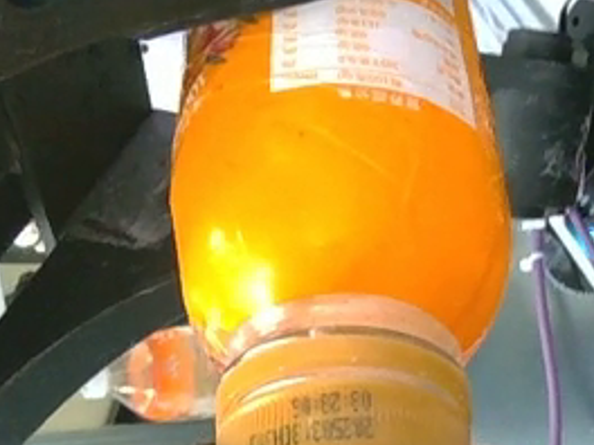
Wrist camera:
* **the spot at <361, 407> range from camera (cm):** 11.9
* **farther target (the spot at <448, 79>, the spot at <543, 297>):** spot at <543, 297>
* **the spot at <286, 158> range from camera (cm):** 13.9
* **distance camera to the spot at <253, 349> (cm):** 13.2
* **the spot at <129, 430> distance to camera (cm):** 239.1
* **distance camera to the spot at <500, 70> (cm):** 40.6
